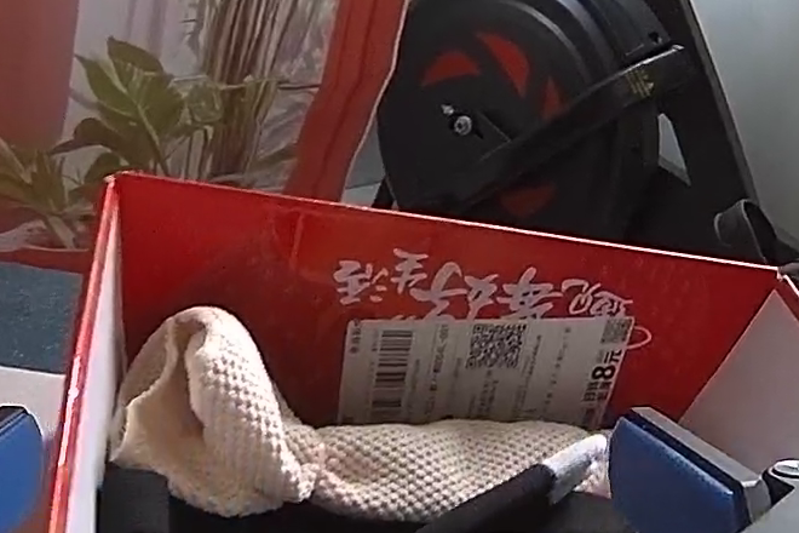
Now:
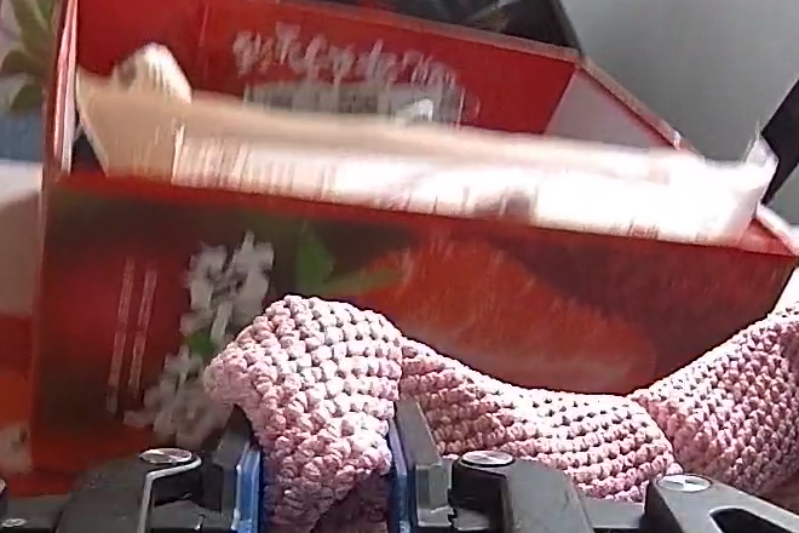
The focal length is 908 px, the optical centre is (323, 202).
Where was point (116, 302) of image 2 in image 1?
out of view
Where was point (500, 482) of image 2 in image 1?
on the gripper
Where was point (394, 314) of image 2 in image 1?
out of view
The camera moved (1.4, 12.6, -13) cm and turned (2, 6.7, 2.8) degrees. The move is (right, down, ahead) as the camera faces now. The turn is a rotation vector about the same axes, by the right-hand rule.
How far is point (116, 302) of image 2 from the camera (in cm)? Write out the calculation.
In image 1: out of view, so can't triangulate
Depth ≈ 28.8 cm
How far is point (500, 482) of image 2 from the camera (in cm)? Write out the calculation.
In image 1: it moves with the camera, so can't triangulate
Depth ≈ 9.8 cm
